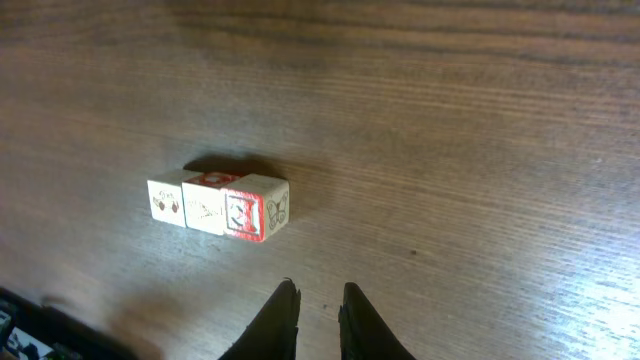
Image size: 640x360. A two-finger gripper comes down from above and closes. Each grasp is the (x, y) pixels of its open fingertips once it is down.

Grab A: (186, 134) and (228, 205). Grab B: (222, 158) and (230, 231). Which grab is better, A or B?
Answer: B

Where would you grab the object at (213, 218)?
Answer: [[199, 141], [223, 243]]

